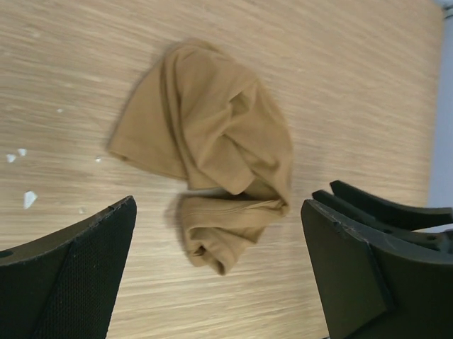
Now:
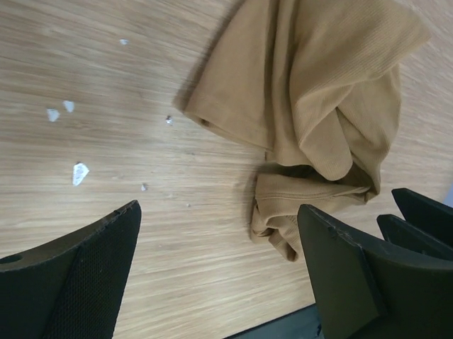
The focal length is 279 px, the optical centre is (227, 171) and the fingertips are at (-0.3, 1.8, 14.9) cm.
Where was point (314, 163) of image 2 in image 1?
[216, 181]
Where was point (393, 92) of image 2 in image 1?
[277, 124]
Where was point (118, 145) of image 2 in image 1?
[59, 178]
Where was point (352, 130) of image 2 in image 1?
[250, 155]
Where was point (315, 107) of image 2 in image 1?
[200, 136]
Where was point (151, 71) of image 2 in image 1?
[81, 127]
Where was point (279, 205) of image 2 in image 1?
[195, 219]
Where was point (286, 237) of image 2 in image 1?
[211, 249]
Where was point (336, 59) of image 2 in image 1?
[203, 101]
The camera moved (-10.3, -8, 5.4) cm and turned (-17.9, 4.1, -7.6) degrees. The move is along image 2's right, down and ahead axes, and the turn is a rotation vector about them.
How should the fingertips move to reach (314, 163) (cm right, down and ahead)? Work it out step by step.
In image 1: (216, 181)
Lens distortion: small
Corrected for the turn = (216, 181) rotated by (17.9, -4.1, 7.6) degrees = (200, 89)
Disparity in x = 200 − 314 = -114 px
Pixels from centre = 200 − 227 = -27 px
Depth = (focal length × move right − pixels from centre × move ahead) ÷ disparity = (279 × (-10.3) − (-27) × 5.4) ÷ (-114) = (-2873.7 − (-145.8)) ÷ (-114) = -2727.9 ÷ (-114) = 23.9 cm
Right of the camera = (x − centre x) × depth ÷ focal length = (314 − 227) × 23.9 ÷ 279 = 7.5 cm
Down from the camera = (y − centre y) × depth ÷ focal length = (163 − 171) × 23.9 ÷ 279 = -0.7 cm
Offset = (right, down, depth) − fingertips = (7.5, -0.7, 23.9) − (-0.3, 1.8, 14.9) = (7.8, -2.5, 9.0) cm
Between the fingers? no
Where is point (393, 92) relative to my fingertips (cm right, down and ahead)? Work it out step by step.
In image 1: (277, 124)
Lens distortion: small
Corrected for the turn = (277, 124) rotated by (17.9, -4.1, 7.6) degrees = (273, 34)
Disparity in x = 273 − 393 = -120 px
Pixels from centre = 273 − 227 = 46 px
Depth = (focal length × move right − pixels from centre × move ahead) ÷ disparity = (279 × (-10.3) − 46 × 5.4) ÷ (-120) = (-2873.7 − 248.4) ÷ (-120) = -3122.1 ÷ (-120) = 26.0 cm
Right of the camera ≈ 15.6 cm
Down from the camera ≈ -7.5 cm
Offset = (right, down, depth) − fingertips = (15.6, -7.5, 26.0) − (-0.3, 1.8, 14.9) = (15.9, -9.3, 11.1) cm
Between the fingers? no
